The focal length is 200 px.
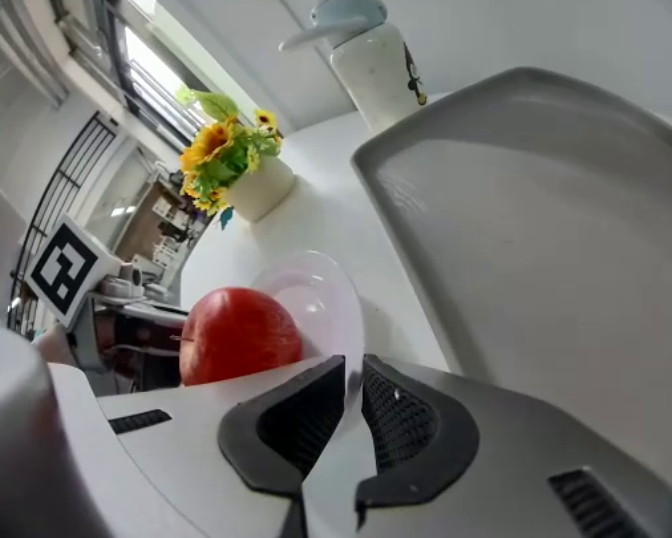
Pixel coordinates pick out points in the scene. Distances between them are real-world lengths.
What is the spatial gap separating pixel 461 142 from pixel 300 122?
681 millimetres

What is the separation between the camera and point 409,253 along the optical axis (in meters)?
0.121

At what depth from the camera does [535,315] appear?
0.066 meters

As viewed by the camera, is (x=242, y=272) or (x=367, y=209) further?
(x=242, y=272)

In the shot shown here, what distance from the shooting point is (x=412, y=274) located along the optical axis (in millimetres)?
110

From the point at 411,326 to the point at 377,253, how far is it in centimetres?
6.6

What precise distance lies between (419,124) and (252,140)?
8.21 inches

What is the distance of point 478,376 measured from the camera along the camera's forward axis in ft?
0.241

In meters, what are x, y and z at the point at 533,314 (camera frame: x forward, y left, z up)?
(0.067, -0.090, -0.022)

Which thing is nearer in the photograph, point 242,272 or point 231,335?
point 231,335

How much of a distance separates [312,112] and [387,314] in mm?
697

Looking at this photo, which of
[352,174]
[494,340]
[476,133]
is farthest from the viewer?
[352,174]

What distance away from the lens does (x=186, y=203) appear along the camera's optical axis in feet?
9.796

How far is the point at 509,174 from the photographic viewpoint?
3.98 inches

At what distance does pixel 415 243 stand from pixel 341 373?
9.0 cm

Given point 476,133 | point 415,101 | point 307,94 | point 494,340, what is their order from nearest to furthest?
point 494,340, point 476,133, point 415,101, point 307,94

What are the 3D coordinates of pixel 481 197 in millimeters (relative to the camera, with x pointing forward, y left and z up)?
(109, -96, 47)

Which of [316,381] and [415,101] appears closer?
[316,381]

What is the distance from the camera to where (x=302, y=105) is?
21.50 inches

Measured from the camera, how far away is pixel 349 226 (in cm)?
19.5

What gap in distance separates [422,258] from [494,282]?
0.043 metres

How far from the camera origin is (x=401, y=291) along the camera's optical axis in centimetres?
13.2

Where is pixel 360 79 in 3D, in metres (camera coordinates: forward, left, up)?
(0.157, -0.022, 0.196)
